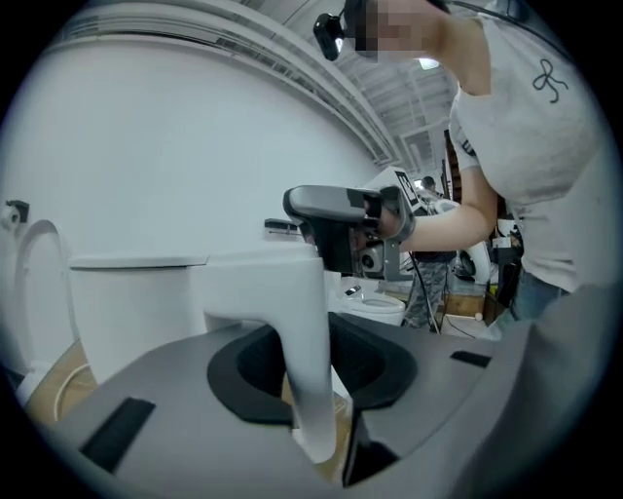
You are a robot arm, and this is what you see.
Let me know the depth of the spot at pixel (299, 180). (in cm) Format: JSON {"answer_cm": 107.3}
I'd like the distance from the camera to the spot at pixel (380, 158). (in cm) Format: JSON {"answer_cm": 212.7}
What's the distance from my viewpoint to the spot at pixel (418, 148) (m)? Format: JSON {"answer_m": 1.862}
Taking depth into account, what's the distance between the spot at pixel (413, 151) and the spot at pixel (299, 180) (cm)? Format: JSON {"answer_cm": 228.5}
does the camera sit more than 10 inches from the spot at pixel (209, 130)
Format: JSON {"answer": true}
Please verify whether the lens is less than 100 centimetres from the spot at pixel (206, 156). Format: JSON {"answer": true}
